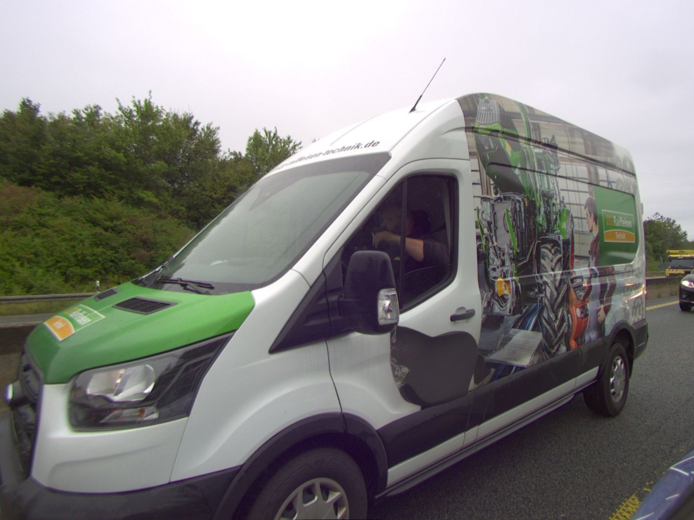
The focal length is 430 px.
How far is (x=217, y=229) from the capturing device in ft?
11.3

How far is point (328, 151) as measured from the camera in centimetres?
294

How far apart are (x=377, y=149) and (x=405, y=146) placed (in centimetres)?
18

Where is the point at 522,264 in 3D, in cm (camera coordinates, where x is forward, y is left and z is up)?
(303, -122, -3)

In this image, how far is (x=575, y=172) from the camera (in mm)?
3672

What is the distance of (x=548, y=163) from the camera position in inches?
131

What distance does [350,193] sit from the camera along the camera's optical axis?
2.08 m

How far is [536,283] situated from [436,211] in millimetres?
866

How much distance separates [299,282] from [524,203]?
200 centimetres

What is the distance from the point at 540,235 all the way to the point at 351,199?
1.70m

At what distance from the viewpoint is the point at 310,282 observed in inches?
153

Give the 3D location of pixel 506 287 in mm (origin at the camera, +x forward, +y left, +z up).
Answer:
(2824, -1037, -173)

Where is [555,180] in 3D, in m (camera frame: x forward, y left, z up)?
(3.41, -1.64, 0.60)

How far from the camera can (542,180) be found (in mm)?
3166

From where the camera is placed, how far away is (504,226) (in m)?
2.89

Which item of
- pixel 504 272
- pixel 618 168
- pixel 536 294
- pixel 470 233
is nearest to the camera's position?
pixel 470 233

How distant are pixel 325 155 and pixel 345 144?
17cm

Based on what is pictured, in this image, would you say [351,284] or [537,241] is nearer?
[351,284]

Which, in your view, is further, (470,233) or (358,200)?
(470,233)

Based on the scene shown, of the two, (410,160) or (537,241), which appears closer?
(410,160)

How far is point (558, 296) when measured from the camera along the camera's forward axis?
10.8ft

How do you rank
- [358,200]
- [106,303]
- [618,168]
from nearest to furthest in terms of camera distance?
[358,200], [106,303], [618,168]

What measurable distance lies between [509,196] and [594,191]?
147cm
